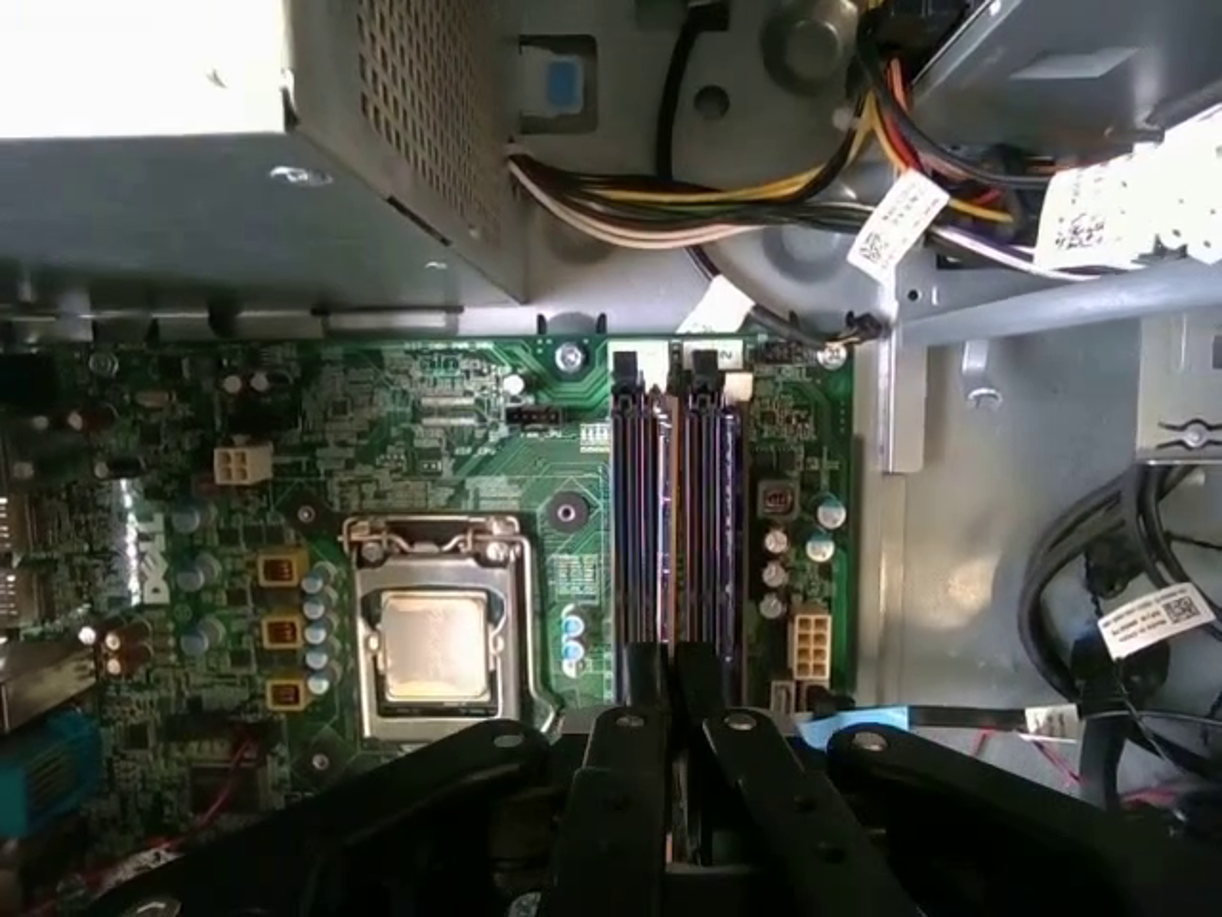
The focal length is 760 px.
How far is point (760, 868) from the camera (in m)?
0.083
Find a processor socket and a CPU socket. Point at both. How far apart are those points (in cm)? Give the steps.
Processor socket: pixel (434, 660), depth ≈ 21.6 cm
CPU socket: pixel (443, 581), depth ≈ 21.3 cm
Gap in the image plane ≈ 2.3 cm
Depth gap = 21.6 − 21.3 = 0.3 cm
Distance = √(gap in the image plane² + depth gap²) = √(2.3² + 0.3²) = 2.3 cm
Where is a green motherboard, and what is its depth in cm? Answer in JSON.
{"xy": [325, 553], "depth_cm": 21.6}
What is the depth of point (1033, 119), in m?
0.173
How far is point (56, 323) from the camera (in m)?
0.210
